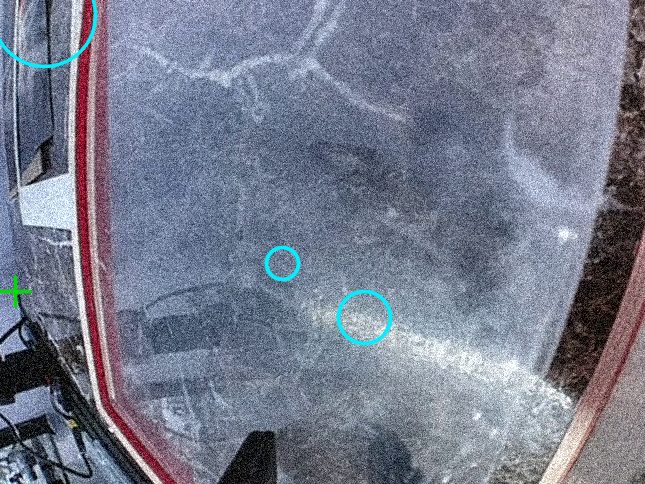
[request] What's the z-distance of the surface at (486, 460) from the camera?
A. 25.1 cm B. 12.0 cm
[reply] B.
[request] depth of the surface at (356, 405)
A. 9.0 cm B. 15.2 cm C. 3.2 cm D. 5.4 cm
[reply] B.
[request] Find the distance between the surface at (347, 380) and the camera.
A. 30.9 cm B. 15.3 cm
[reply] B.
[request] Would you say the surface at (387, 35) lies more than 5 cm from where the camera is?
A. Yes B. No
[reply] A.
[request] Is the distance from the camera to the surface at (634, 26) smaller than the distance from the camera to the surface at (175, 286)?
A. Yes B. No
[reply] A.
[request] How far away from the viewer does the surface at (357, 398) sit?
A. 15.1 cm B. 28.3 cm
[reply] A.
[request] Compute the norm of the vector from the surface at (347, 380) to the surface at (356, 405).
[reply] 1.0 cm
